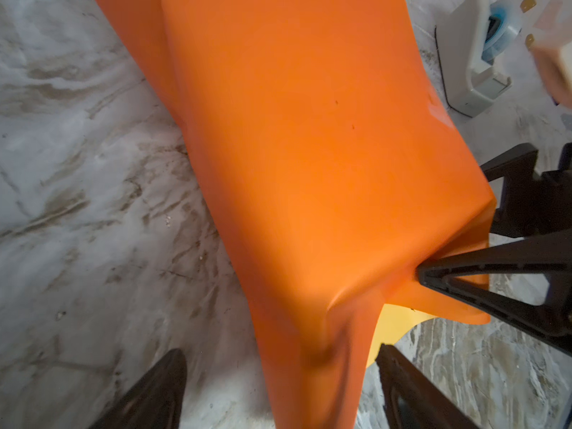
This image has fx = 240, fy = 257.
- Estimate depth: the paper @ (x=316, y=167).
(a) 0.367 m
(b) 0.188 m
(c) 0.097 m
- (c)
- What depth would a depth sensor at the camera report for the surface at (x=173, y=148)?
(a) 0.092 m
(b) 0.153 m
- (b)
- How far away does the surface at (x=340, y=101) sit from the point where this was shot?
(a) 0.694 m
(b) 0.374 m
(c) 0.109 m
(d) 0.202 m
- (c)
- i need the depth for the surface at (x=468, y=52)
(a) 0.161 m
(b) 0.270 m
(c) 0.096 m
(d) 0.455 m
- (b)
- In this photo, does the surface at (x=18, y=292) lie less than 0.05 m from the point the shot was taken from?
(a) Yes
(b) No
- (b)
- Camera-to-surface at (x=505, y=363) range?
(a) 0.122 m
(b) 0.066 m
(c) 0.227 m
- (c)
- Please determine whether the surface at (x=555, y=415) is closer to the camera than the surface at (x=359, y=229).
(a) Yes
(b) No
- (b)
